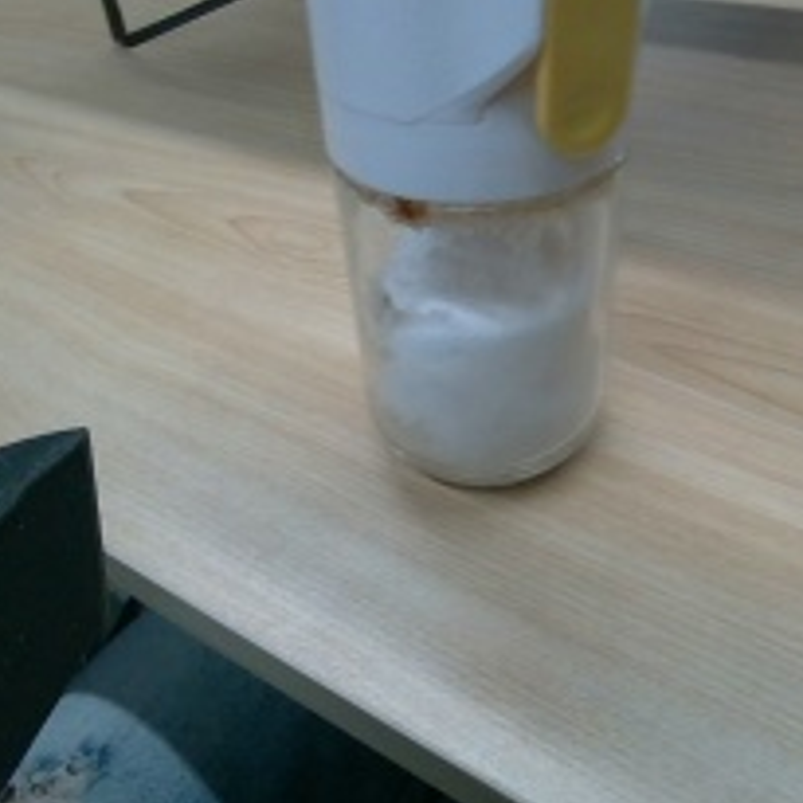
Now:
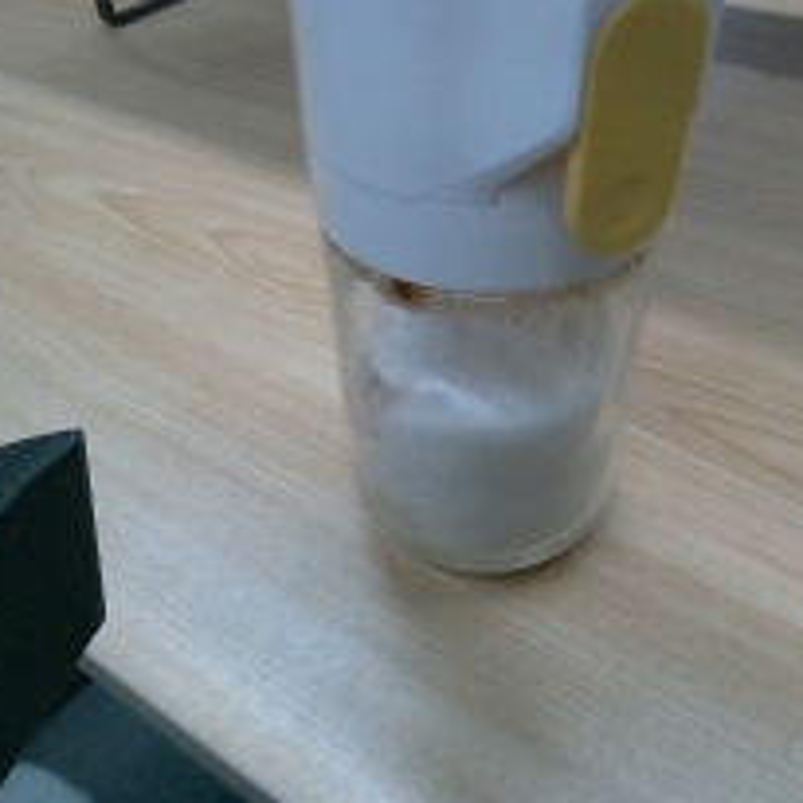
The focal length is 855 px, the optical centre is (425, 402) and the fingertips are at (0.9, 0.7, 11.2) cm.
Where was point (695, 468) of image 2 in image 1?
[679, 394]
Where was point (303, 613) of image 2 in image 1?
[328, 527]
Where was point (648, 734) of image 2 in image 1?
[642, 611]
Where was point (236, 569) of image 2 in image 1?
[266, 496]
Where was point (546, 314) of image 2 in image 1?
[529, 226]
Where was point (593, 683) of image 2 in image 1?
[591, 572]
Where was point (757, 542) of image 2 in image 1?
[738, 452]
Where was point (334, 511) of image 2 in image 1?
[352, 443]
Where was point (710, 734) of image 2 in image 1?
[697, 608]
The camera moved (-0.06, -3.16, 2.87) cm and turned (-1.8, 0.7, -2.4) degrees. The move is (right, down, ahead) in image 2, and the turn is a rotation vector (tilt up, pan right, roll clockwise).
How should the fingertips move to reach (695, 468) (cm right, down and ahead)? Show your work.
In image 1: (679, 394)
Lens distortion: small
Corrected for the turn = (679, 394) rotated by (1.8, -0.7, 2.4) degrees = (668, 378)
Parallax in y = 378 - 468 = -90 px
Pixels from centre = 378 - 402 = -24 px
Depth = (focal length * move down - pixels from centre * move ahead) / parallax = (855 * (-3.16) - (-24) * 2.87) / (-90) = (-2701.8 - (-68.88)) / (-90) = -2632.92 / (-90) = 29.3 cm
Right of the camera = (x - centre x) * depth / focal length = (695 - 425) * 29.3 / 855 = 9.3 cm
Down from the camera = (y - centre y) * depth / focal length = (468 - 402) * 29.3 / 855 = 2.3 cm
From the fingertips = (right, down, depth) - fingertips = (9.3, 2.3, 29.3) - (0.9, 0.7, 11.2) = (8.4, 1.6, 18.1) cm
Between the fingers? no
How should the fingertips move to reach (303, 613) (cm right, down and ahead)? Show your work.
In image 1: (328, 527)
Lens distortion: small
Corrected for the turn = (328, 527) rotated by (1.8, -0.7, 2.4) degrees = (313, 495)
Parallax in y = 495 - 613 = -118 px
Pixels from centre = 495 - 402 = 93 px
Depth = (focal length * move down - pixels from centre * move ahead) / parallax = (855 * (-3.16) - 93 * 2.87) / (-118) = (-2701.8 - 266.91) / (-118) = -2968.71 / (-118) = 25.2 cm
Right of the camera = (x - centre x) * depth / focal length = (303 - 425) * 25.2 / 855 = -3.6 cm
Down from the camera = (y - centre y) * depth / focal length = (613 - 402) * 25.2 / 855 = 6.2 cm
From the fingertips = (right, down, depth) - fingertips = (-3.6, 6.2, 25.2) - (0.9, 0.7, 11.2) = (-4.5, 5.5, 14.0) cm
Between the fingers? no
